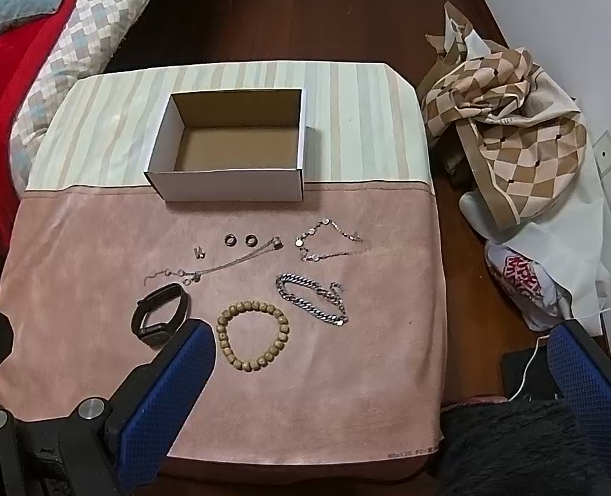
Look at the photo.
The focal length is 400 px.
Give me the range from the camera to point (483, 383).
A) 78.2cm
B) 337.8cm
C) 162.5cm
A
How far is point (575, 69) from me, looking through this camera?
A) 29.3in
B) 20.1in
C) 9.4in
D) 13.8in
A
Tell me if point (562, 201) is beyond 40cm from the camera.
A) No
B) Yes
B
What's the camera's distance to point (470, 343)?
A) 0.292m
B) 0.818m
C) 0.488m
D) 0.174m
B
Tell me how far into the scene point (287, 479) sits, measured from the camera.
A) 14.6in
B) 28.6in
A
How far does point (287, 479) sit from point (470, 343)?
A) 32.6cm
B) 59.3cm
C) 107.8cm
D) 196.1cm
B
